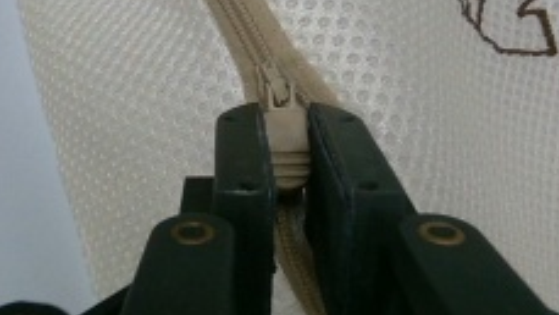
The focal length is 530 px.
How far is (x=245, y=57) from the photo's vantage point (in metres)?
0.106

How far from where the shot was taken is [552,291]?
0.451 feet

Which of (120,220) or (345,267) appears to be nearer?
(345,267)

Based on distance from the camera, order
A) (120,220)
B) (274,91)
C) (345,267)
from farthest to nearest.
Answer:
(120,220)
(274,91)
(345,267)

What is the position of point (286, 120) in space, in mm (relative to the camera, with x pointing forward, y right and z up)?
(97, 1, 7)

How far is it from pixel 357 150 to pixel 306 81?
0.023m

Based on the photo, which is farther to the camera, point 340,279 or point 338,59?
point 338,59

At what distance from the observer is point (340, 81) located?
0.347 ft

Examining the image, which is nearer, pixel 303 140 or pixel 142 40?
pixel 303 140

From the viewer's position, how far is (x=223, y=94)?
0.110m

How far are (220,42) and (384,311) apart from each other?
64mm

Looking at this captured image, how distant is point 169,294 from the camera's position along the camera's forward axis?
0.059 meters

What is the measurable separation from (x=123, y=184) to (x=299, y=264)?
0.161 ft

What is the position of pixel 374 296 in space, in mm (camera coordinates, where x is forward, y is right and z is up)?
(78, 13, -20)

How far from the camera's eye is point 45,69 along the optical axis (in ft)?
0.459

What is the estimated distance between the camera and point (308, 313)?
0.098 meters

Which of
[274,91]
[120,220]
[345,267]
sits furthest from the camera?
[120,220]

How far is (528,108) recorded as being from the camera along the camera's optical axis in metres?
0.153

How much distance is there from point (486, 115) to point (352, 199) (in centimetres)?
8.9

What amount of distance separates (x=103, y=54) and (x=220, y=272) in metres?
0.086

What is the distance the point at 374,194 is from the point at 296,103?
3.1 centimetres

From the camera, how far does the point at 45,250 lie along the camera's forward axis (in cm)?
16.0

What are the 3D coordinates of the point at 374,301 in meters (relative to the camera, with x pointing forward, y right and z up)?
(0.079, 0.013, -0.020)
